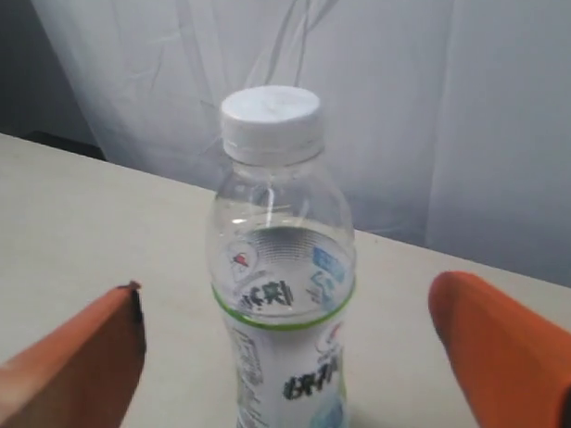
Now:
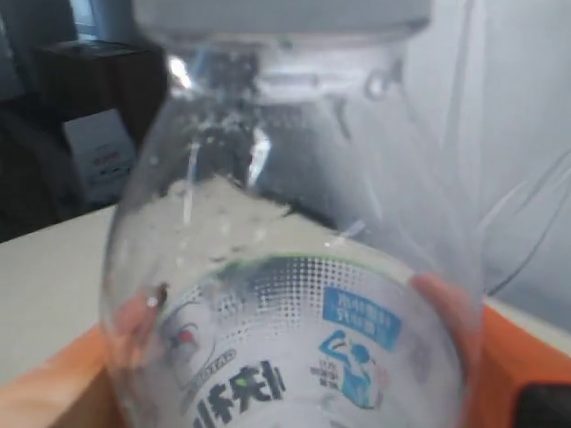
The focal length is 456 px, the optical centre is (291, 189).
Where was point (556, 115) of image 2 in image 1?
out of view
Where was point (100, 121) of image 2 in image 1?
out of view
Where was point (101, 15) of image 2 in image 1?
out of view
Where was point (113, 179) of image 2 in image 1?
out of view
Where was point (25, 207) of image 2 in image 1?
out of view
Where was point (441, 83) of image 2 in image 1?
out of view
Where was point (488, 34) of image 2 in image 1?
out of view
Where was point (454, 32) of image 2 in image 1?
out of view
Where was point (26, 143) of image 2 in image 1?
out of view
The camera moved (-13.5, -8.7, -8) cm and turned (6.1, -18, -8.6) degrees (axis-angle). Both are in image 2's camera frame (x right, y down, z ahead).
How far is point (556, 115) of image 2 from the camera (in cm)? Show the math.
In image 1: out of view, so can't triangulate
Depth ≈ 50.8 cm
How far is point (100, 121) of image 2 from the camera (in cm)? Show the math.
In image 1: out of view, so can't triangulate
Depth ≈ 176.6 cm
